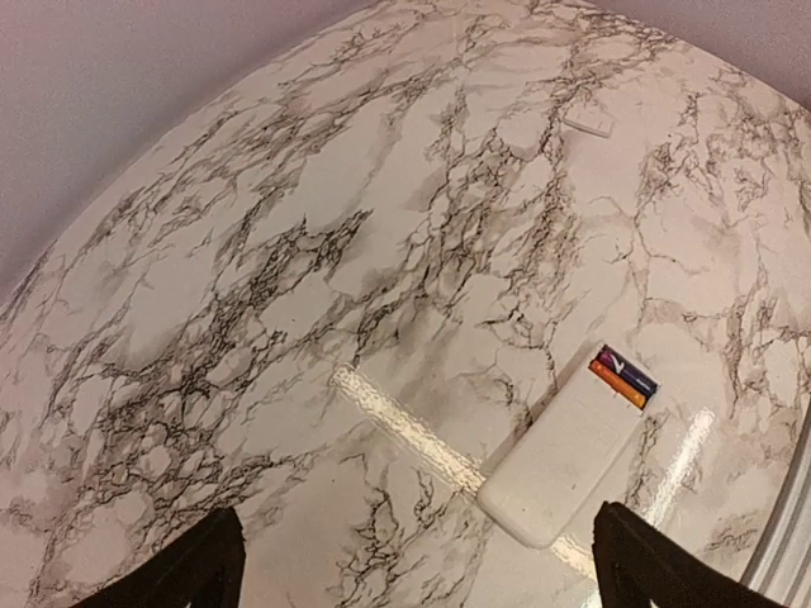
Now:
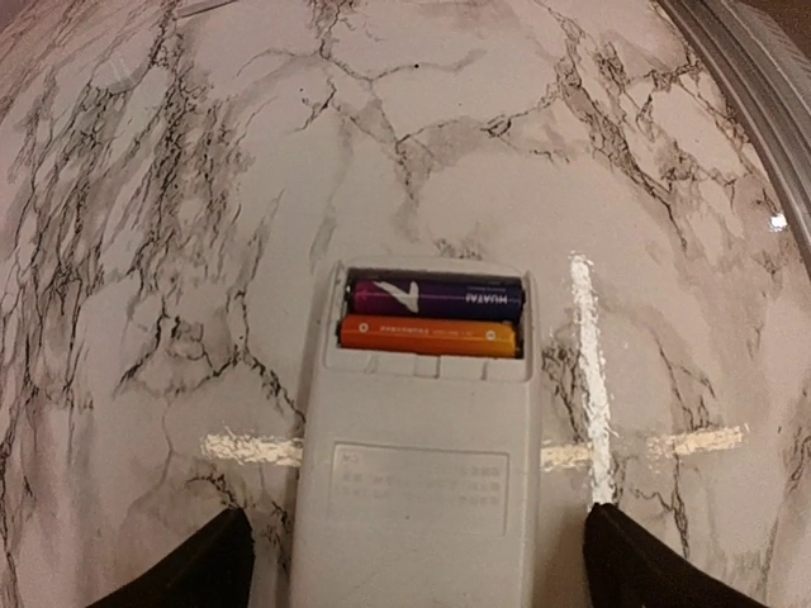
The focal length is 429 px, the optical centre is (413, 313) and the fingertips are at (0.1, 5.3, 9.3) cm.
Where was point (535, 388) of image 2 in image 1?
[640, 423]
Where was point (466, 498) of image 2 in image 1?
[600, 438]
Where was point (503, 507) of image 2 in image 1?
[609, 449]
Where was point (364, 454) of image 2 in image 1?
[580, 406]
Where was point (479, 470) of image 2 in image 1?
[609, 433]
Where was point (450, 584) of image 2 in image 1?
[578, 461]
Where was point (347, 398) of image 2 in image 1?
[583, 386]
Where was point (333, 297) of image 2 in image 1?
[595, 350]
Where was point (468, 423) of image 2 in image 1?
[614, 417]
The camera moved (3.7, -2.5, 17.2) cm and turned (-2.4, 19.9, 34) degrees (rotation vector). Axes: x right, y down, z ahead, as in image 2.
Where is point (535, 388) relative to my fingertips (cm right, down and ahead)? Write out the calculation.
In image 1: (640, 423)
Lens distortion: too large to triangulate
Estimated depth ~ 9.6 cm
Right of the camera = (x - centre x) * depth / focal length = (535 - 413) * 9.6 / 429 = 2.7 cm
Down from the camera = (y - centre y) * depth / focal length = (388 - 313) * 9.6 / 429 = 1.7 cm
Offset = (right, down, depth) - fingertips = (2.7, 1.7, 9.6) - (0.1, 5.3, 9.3) = (2.6, -3.6, 0.3) cm
Between the fingers? no
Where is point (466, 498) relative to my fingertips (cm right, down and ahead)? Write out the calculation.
In image 1: (600, 438)
Lens distortion: too large to triangulate
Estimated depth ~ 8.5 cm
Right of the camera ~ 1.1 cm
Down from the camera ~ 3.9 cm
Offset = (right, down, depth) - fingertips = (1.1, 3.9, 8.5) - (0.1, 5.3, 9.3) = (1.0, -1.4, -0.8) cm
Between the fingers? maybe
